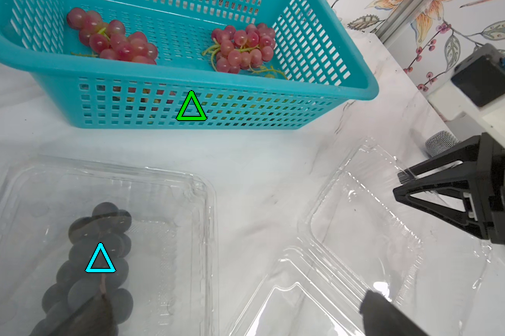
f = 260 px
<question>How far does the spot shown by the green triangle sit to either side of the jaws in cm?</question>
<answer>4.3 cm left</answer>
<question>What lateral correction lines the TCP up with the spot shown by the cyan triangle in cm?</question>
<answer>8.6 cm left</answer>
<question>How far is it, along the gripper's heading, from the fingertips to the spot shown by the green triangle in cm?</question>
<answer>17.3 cm</answer>
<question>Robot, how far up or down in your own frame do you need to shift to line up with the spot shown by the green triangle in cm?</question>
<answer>2.4 cm up</answer>
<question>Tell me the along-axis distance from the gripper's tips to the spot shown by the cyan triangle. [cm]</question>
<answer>5.8 cm</answer>
